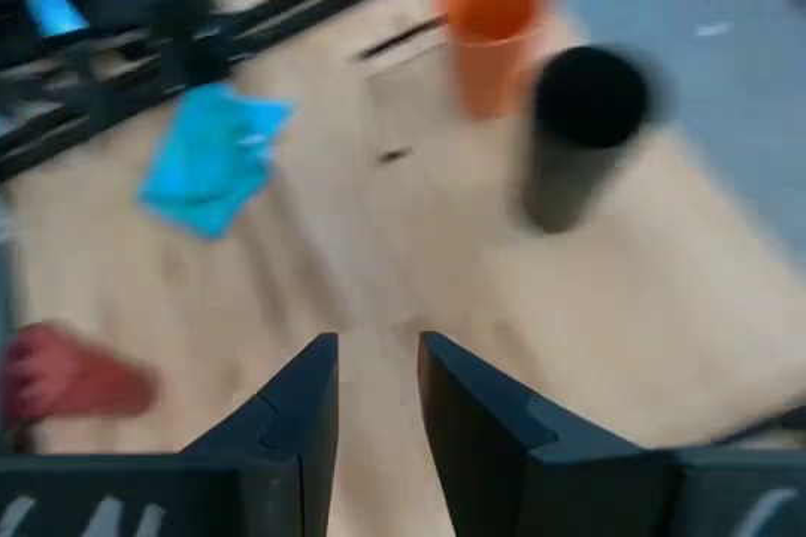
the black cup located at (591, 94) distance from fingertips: 292 mm
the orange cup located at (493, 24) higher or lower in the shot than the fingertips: Higher
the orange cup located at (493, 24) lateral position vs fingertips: Right: 118 mm
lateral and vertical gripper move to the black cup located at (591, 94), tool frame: Right: 156 mm, then up: 53 mm
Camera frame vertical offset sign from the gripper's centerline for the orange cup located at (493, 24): Up
